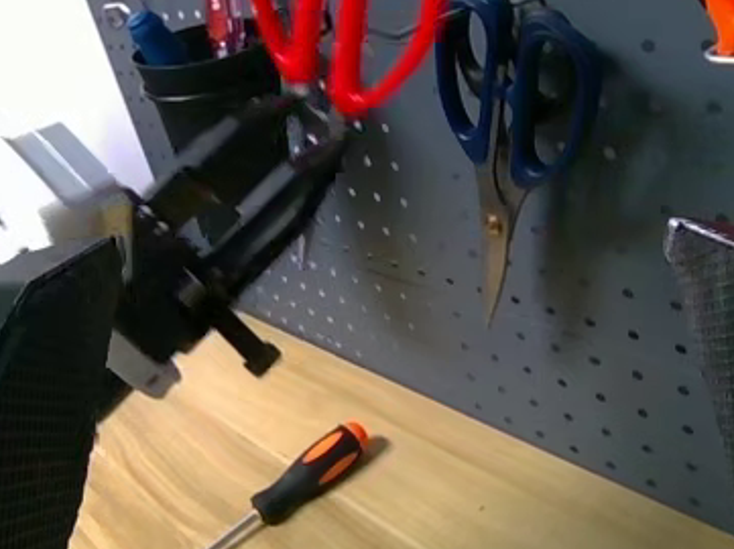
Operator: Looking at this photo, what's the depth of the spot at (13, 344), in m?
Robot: 0.070
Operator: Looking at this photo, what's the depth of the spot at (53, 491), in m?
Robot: 0.078
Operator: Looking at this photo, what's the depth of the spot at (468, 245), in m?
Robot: 0.463
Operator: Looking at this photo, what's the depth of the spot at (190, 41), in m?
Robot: 0.450
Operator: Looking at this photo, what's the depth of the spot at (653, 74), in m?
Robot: 0.316
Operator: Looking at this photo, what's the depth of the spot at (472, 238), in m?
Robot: 0.458
